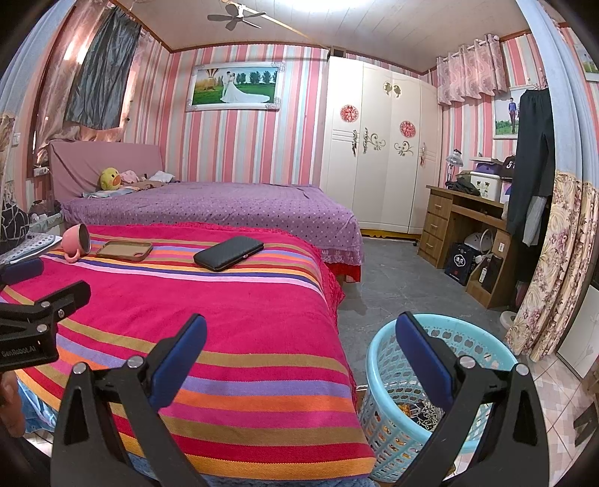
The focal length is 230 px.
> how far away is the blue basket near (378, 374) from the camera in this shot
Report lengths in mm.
208 millimetres
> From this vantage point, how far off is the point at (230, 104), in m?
2.596 metres
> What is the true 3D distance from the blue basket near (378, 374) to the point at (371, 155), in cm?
259.1 centimetres
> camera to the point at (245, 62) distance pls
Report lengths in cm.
238.7 centimetres
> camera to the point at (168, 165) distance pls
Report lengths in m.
2.786 metres
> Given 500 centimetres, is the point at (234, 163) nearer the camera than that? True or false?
true
